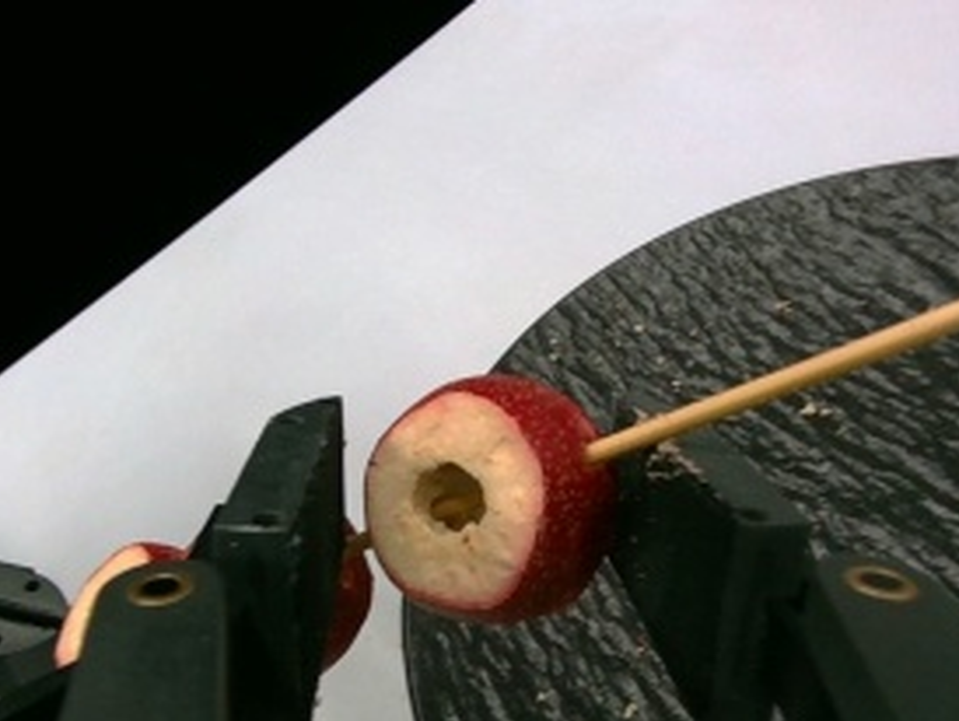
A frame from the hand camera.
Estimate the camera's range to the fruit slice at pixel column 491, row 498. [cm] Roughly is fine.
9 cm
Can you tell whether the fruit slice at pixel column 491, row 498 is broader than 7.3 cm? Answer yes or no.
no
